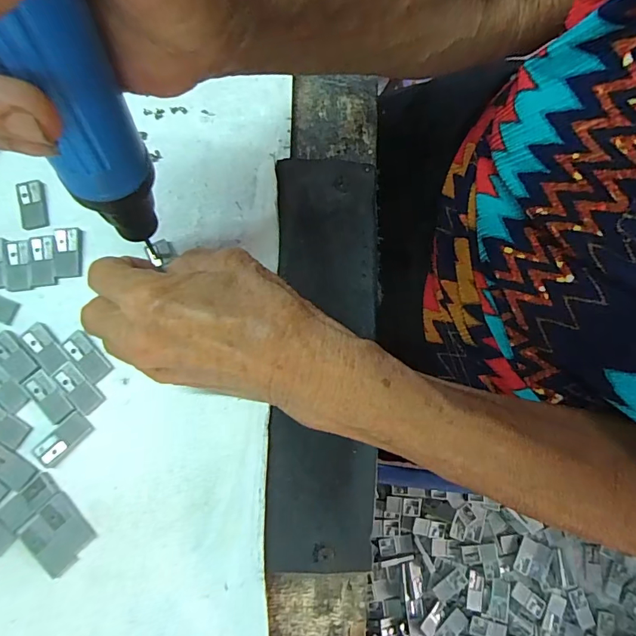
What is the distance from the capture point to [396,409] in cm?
18.1

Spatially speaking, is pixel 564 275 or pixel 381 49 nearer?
pixel 381 49

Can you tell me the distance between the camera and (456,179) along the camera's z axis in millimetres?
315

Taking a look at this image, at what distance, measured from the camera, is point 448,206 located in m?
0.319

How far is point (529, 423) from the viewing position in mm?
193

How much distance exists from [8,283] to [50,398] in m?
0.071

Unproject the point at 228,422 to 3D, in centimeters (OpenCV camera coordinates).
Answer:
(-4.6, 5.3, 21.9)

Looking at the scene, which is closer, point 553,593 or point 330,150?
point 330,150

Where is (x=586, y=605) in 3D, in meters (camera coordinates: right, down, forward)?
(0.221, 0.237, 0.355)

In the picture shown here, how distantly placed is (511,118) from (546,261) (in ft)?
0.273

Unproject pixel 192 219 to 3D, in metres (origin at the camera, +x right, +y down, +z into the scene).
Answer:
(-0.072, -0.057, 0.249)

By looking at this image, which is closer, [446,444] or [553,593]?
[446,444]

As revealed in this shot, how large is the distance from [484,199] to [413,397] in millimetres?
159

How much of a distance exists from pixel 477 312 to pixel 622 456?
0.403ft

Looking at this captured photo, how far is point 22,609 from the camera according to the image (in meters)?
0.204

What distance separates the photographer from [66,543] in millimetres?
208

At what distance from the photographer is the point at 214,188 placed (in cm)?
25.3

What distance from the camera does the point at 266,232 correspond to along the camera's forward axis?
9.35 inches

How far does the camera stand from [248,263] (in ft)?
0.628

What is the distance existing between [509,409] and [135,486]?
0.606 ft

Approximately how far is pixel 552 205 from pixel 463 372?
13.1 cm

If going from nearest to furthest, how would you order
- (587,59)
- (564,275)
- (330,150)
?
1. (587,59)
2. (564,275)
3. (330,150)

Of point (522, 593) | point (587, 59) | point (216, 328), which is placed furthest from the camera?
point (522, 593)
